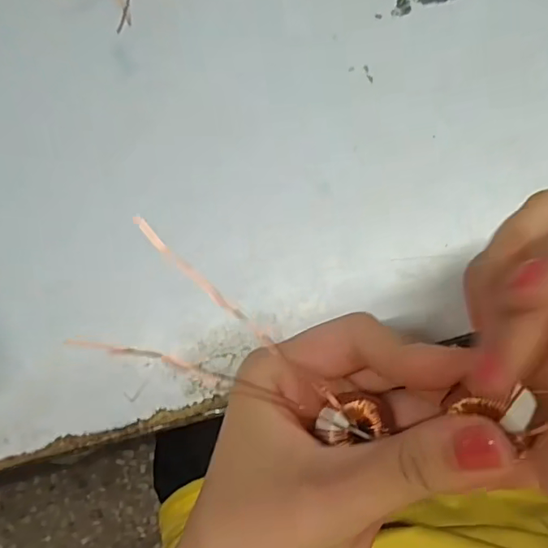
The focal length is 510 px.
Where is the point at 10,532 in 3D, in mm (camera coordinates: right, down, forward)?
(-471, 478, 983)

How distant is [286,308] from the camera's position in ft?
0.737

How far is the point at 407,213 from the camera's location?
221 mm

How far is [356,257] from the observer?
223 millimetres

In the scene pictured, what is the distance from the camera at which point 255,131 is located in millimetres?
240

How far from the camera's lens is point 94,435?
233 millimetres

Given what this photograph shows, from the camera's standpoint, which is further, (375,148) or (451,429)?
(375,148)

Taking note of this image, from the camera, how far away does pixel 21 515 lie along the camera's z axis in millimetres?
980

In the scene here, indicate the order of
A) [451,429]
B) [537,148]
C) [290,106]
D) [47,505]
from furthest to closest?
[47,505] > [290,106] > [537,148] > [451,429]

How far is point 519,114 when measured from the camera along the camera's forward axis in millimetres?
215

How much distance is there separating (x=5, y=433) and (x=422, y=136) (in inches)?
8.78

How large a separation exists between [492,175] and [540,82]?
46 millimetres

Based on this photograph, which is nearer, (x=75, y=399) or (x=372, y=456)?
(x=372, y=456)

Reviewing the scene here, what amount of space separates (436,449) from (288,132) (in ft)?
0.522

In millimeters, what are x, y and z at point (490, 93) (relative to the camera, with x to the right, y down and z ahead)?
(96, -79, 218)

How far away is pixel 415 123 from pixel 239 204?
3.37 inches

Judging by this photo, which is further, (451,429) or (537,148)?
(537,148)

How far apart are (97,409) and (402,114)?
0.609 ft

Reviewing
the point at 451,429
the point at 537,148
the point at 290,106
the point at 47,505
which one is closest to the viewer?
the point at 451,429

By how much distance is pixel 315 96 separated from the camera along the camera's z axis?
0.234 meters

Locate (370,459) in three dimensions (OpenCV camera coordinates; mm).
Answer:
(27, 51, 135)

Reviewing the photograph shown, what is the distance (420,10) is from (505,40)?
4.0cm

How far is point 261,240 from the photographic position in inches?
9.17
